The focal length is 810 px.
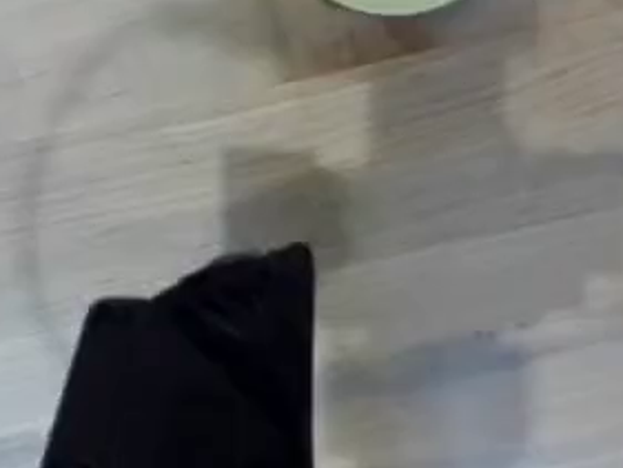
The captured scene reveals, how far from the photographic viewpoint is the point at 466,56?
0.370m

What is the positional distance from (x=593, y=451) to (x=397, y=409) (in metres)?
0.100

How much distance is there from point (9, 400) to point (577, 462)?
0.282 metres

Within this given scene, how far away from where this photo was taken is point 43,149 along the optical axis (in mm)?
379

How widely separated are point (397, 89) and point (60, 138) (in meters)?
0.159

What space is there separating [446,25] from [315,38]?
6.0 centimetres

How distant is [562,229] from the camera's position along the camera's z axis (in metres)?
0.385

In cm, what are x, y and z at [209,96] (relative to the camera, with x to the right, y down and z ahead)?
(-4.8, -6.4, 37.4)

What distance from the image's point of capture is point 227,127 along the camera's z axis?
1.235ft

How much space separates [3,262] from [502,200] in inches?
9.45

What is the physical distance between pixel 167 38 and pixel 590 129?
0.202m

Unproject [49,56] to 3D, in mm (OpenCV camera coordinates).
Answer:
(-121, -82, 371)

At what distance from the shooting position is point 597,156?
1.241 feet

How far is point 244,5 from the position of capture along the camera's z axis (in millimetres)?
367

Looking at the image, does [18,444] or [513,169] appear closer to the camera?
[513,169]

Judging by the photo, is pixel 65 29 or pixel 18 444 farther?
pixel 18 444

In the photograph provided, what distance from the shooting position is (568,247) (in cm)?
38.6

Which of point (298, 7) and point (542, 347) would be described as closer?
point (298, 7)

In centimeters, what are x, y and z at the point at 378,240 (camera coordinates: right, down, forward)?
(3.2, 0.3, 38.6)

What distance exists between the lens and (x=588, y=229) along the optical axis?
15.14 inches

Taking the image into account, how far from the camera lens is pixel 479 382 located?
1.307 feet
